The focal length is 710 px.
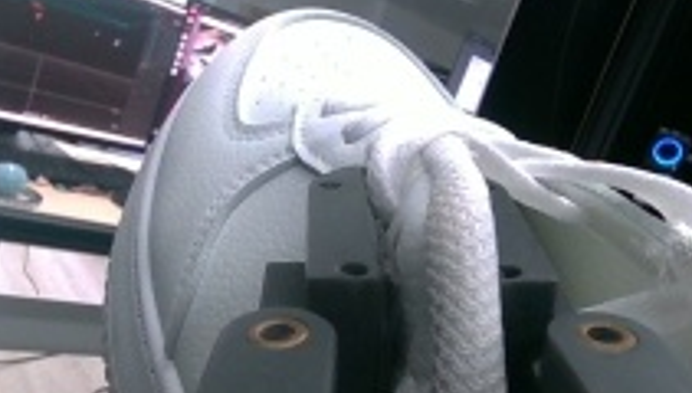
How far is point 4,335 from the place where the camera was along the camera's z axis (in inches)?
64.69

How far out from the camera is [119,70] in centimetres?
160.8

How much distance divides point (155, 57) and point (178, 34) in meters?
0.08

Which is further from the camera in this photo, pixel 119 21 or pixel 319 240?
pixel 119 21

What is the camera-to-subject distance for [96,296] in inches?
72.22

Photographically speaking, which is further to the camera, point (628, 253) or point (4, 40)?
point (4, 40)

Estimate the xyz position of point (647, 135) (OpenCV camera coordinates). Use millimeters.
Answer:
(598, -118, 1408)

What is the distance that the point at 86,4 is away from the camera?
150.7 centimetres

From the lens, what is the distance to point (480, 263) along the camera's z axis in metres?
0.09

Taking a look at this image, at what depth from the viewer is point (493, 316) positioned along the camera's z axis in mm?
87

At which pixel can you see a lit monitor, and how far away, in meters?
(31,34), 1.447 meters

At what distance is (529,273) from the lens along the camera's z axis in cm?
9.1

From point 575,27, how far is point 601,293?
138.8 cm

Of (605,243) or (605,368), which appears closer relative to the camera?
(605,368)

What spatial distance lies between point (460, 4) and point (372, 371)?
13.345 ft

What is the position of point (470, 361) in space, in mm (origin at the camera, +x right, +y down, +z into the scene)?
(15, 20, 84)

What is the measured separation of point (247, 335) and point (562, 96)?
143.3 centimetres

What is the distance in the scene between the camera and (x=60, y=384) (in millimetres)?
2042
